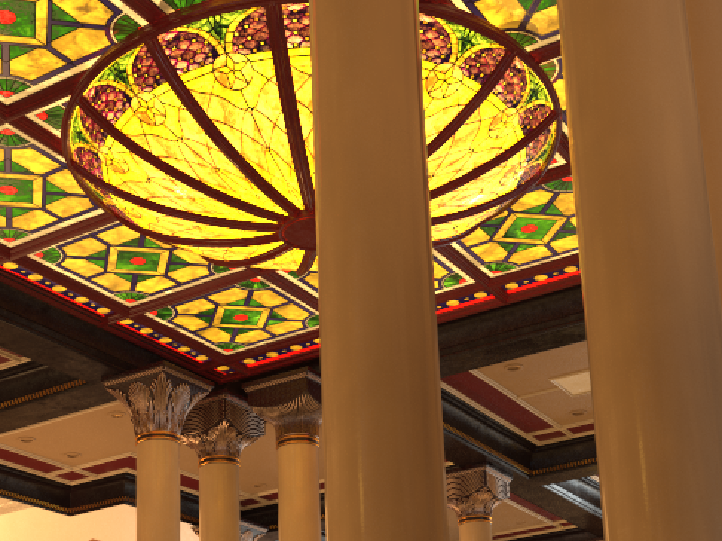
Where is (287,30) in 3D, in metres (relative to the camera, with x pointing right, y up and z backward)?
(-0.39, 1.18, -6.87)

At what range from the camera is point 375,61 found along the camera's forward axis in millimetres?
4079

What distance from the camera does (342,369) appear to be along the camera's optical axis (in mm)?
3696

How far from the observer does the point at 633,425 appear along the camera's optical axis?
3170 mm

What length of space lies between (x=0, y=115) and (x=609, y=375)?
17.3 ft

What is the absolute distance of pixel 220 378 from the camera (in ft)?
37.9

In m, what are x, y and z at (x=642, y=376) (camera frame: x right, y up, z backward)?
(0.70, -0.26, -3.20)

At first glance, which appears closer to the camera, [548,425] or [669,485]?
[669,485]

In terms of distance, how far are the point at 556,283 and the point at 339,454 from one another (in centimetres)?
672

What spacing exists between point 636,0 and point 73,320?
23.8ft

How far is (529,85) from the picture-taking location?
7.50 meters

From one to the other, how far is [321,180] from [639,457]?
1.39m

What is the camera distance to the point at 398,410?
3.60 metres

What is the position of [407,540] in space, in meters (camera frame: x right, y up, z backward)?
(0.14, -0.73, -3.44)

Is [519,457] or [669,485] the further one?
[519,457]

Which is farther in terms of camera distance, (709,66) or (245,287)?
(245,287)

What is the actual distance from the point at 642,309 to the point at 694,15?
5.17ft

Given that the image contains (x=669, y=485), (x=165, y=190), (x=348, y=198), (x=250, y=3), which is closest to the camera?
(x=669, y=485)

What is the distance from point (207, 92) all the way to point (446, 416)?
238 inches

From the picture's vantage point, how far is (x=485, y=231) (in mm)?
9331

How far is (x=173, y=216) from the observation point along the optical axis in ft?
26.0

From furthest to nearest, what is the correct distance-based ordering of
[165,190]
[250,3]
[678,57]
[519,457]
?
[519,457] > [165,190] > [250,3] > [678,57]

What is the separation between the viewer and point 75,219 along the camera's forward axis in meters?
8.88
